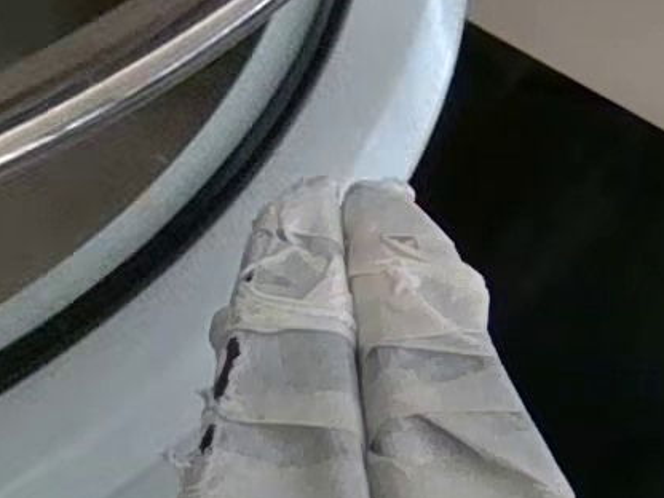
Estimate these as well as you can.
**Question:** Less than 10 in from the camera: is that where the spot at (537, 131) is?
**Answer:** no

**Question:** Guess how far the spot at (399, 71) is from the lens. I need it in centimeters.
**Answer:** Estimated at 19.2 cm.

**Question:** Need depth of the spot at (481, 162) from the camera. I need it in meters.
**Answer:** 0.348 m.

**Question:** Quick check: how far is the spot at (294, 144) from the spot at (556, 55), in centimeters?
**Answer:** Somewhere around 22.3 cm.

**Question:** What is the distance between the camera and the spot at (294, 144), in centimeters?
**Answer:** Roughly 17.8 cm from the viewpoint.

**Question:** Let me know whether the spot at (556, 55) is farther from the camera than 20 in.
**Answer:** no

